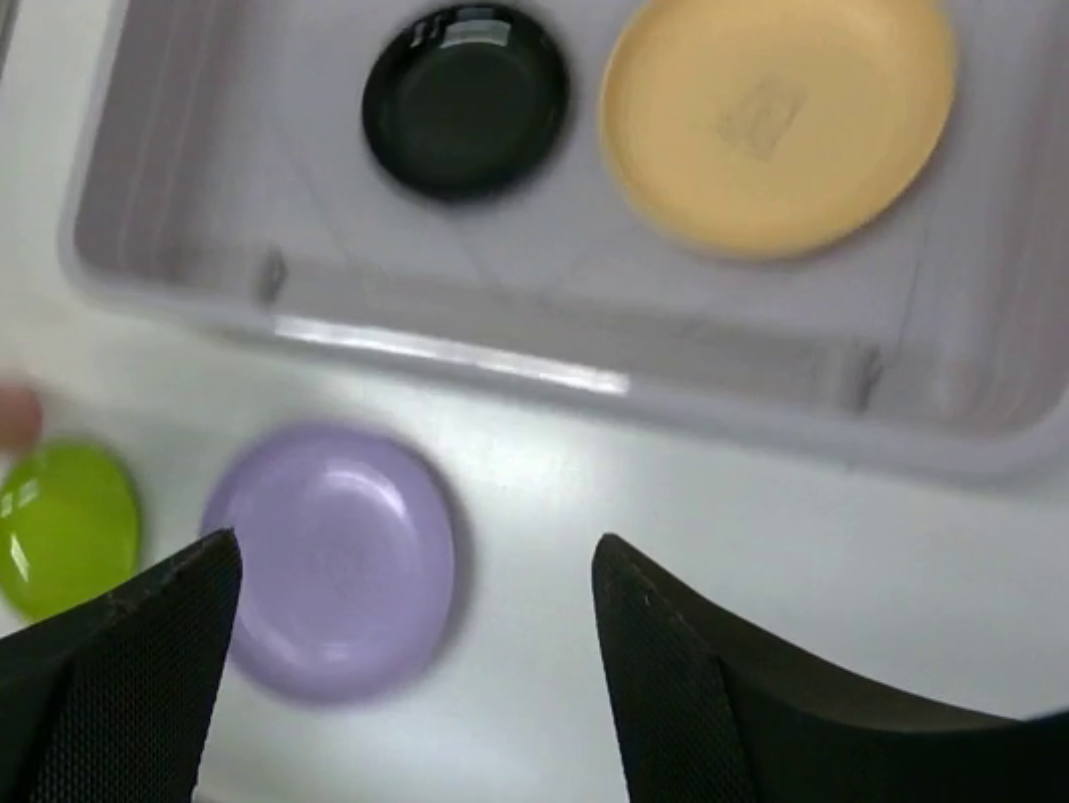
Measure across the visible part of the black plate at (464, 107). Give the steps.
Actual span ≈ 14.8 cm
Edge pixels: (364, 101), (568, 101)
Span in pixels = 568 - 364 = 204 px
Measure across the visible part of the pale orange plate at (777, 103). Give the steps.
Actual span ≈ 19.9 cm
Edge pixels: (600, 114), (947, 114)
Span in pixels = 947 - 600 = 347 px
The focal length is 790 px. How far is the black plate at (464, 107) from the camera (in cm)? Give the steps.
Distance = focal length · actual span / span in pixels = 790 · 14.8 / 204 = 57.3 cm
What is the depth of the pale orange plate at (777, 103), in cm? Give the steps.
Distance = focal length · actual span / span in pixels = 790 · 19.9 / 347 = 45.3 cm
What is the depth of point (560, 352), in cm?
52.6
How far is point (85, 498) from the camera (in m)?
0.63
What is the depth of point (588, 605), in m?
0.51
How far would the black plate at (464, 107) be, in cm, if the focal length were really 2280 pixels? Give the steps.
Distance = focal length · actual span / span in pixels = 2280 · 14.8 / 204 = 165.4 cm
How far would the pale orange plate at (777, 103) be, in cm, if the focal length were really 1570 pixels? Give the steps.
Distance = focal length · actual span / span in pixels = 1570 · 19.9 / 347 = 90.0 cm
